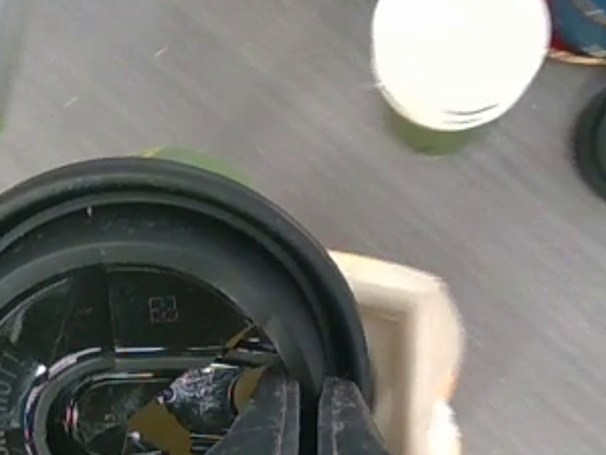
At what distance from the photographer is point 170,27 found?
0.587 m

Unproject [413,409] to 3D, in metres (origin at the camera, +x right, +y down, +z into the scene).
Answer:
(0.038, 0.064, 0.271)

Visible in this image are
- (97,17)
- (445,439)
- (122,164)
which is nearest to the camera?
(122,164)

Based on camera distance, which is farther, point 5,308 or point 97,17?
point 97,17

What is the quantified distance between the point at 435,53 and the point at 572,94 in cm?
18.6

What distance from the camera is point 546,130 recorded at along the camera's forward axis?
1.845 feet

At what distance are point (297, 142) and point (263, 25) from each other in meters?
0.091

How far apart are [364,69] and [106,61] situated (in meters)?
0.185

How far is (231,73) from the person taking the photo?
1.897 ft

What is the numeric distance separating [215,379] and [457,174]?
440 millimetres

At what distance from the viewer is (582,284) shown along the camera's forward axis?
54.0cm

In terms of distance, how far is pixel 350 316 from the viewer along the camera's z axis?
14.7 centimetres

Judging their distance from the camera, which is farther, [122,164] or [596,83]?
[596,83]

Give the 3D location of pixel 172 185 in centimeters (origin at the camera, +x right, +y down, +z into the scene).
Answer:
(-2.3, -0.7, 14.0)

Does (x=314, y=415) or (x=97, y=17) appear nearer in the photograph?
(x=314, y=415)

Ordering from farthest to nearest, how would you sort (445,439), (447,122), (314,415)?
(447,122)
(445,439)
(314,415)

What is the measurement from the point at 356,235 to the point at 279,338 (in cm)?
42.0

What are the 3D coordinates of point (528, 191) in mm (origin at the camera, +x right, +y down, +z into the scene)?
(158, -25, 554)

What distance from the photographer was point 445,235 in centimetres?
55.0

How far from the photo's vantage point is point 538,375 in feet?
1.734

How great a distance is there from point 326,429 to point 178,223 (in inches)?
1.93

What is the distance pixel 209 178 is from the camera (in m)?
0.141

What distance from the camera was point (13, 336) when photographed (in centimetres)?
13.6
